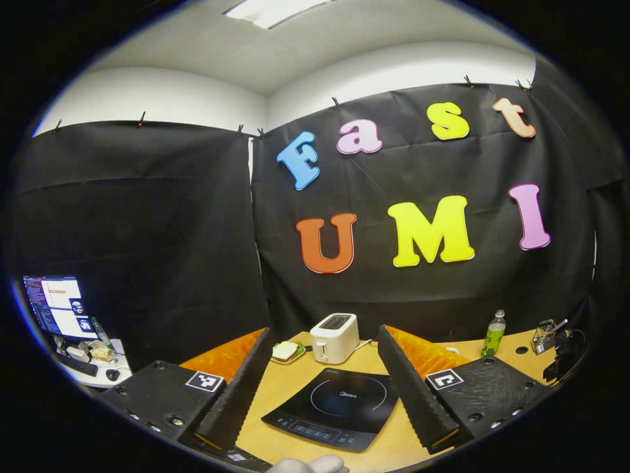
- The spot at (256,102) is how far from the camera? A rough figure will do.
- Roughly 178 cm.
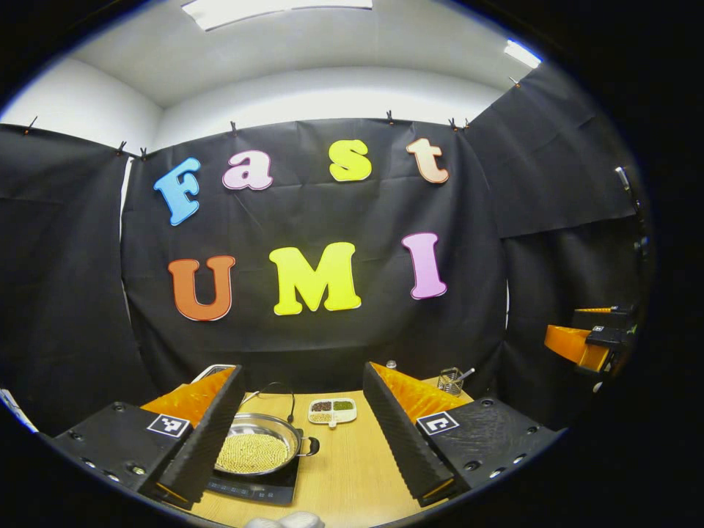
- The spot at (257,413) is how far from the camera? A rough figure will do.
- Roughly 46 cm.
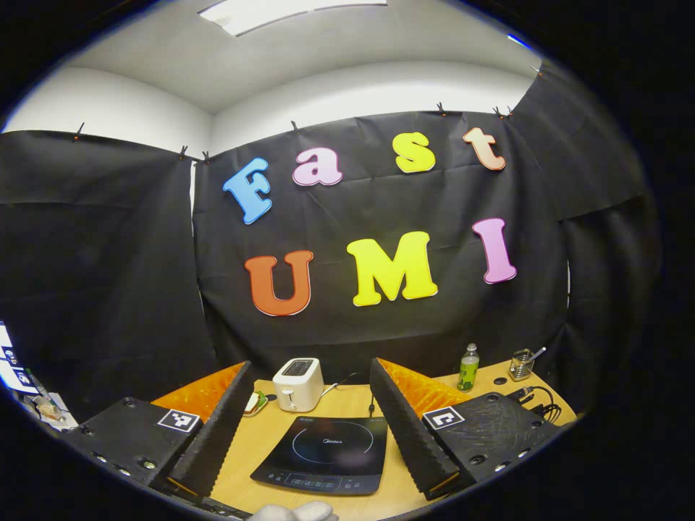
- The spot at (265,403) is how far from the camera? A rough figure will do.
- Roughly 65 cm.
